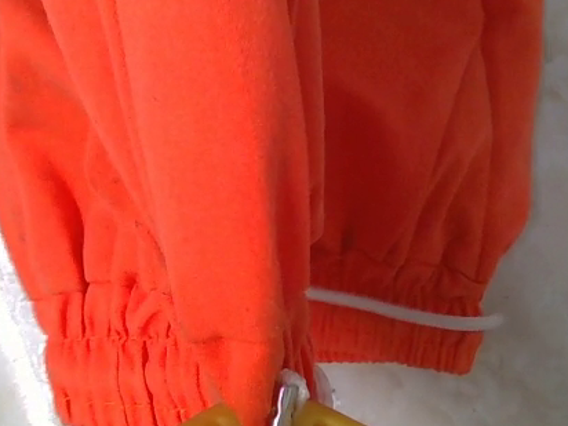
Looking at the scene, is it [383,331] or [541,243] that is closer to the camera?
[383,331]

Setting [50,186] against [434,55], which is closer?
[50,186]

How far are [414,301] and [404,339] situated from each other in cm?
1.6

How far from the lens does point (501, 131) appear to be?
229mm

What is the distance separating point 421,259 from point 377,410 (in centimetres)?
6.5

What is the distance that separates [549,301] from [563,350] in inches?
0.83

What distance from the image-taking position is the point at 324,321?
209 millimetres

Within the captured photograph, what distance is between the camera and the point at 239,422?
82 millimetres

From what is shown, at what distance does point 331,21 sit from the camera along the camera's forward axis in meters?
0.22

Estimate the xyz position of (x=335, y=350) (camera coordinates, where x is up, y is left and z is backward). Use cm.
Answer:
(-5.4, -2.0, -21.2)

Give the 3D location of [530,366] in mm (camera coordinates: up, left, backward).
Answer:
(-64, -102, -227)

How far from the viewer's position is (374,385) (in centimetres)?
22.4

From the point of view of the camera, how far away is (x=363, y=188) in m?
0.21

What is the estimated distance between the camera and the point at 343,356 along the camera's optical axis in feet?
0.70

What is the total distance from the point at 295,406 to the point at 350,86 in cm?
15.5

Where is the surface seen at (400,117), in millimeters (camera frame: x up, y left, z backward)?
(37, -45, -214)

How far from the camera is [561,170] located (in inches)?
9.56

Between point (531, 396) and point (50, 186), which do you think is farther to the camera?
point (531, 396)

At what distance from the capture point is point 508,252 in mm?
236

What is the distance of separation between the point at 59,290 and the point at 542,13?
23.4 cm

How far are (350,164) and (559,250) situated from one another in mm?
101
